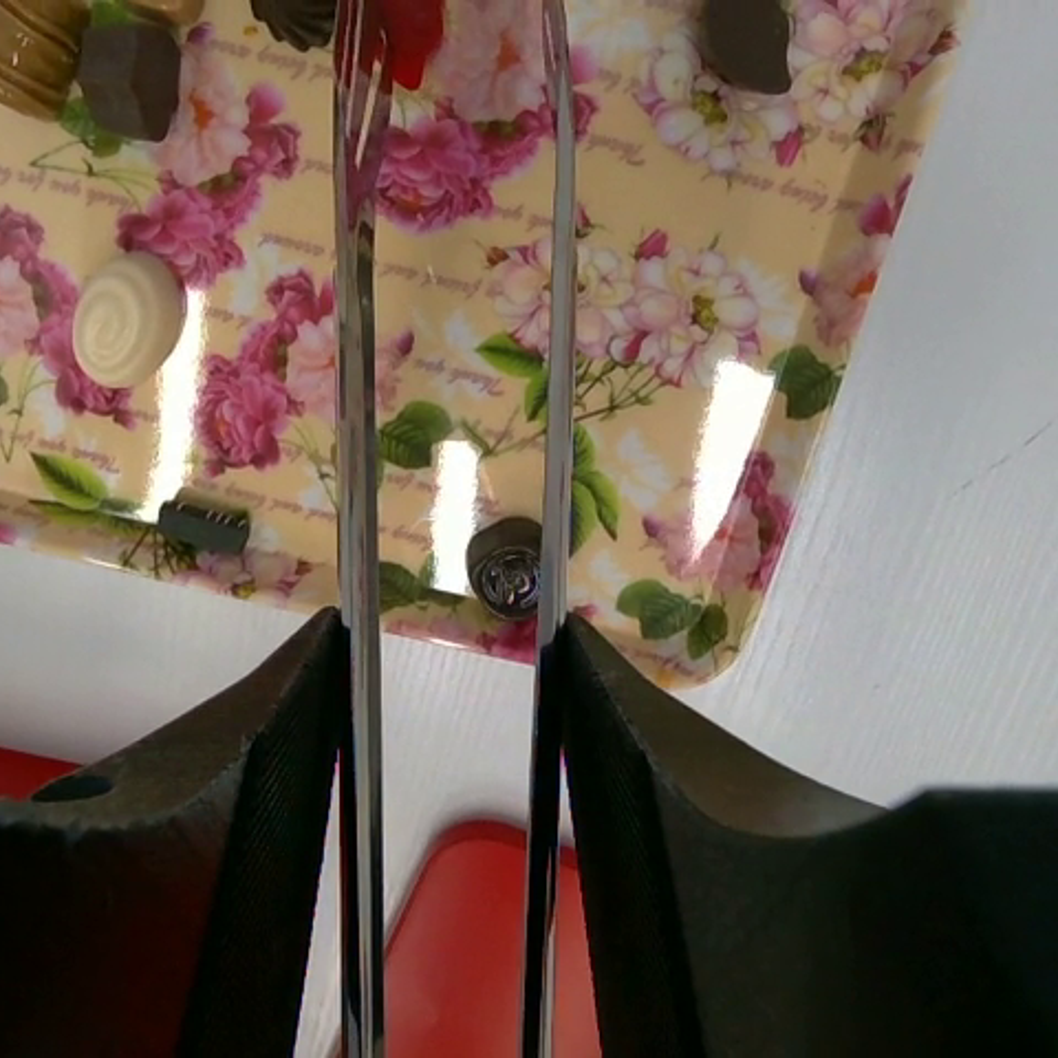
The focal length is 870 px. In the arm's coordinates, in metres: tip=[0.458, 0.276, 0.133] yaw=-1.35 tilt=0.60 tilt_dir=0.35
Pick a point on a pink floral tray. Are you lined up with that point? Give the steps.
Pink floral tray: pixel (739, 210)
Where the gripper would land if it went straight down: (490, 489)
Error right in the image ~ 0.064 m
Error up in the image ~ 0.077 m
Image right, in the arm's axes = (cos(yaw), sin(yaw)) = (cos(-1.35), sin(-1.35)) = (0.219, -0.976)
Image up, in the arm's axes = (-sin(yaw), cos(yaw)) = (0.976, 0.219)
Move = error right * image right + error up * image up = 0.064 * (0.219, -0.976) + 0.077 * (0.976, 0.219) = (0.089, -0.046) m
New position = tip + move = (0.458, 0.276) + (0.089, -0.046) = (0.547, 0.230) m
Length of the move = sqrt(0.089**2 + (-0.046)**2) = 0.100 m
Lined up (within 0.02 m)? 0.100 >= 0.02, so no
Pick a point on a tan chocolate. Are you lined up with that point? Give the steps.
Tan chocolate: pixel (29, 49)
Where the gripper would land if it went straight down: (490, 489)
Error right in the image ~ -0.113 m
Error up in the image ~ 0.113 m
Image right, in the arm's axes = (cos(yaw), sin(yaw)) = (cos(-1.35), sin(-1.35)) = (0.219, -0.976)
Image up, in the arm's axes = (-sin(yaw), cos(yaw)) = (0.976, 0.219)
Move = error right * image right + error up * image up = -0.113 * (0.219, -0.976) + 0.113 * (0.976, 0.219) = (0.086, 0.135) m
New position = tip + move = (0.458, 0.276) + (0.086, 0.135) = (0.544, 0.411) m
Length of the move = sqrt(0.086**2 + 0.135**2) = 0.160 m
Lined up (within 0.02 m)? 0.160 >= 0.02, so no
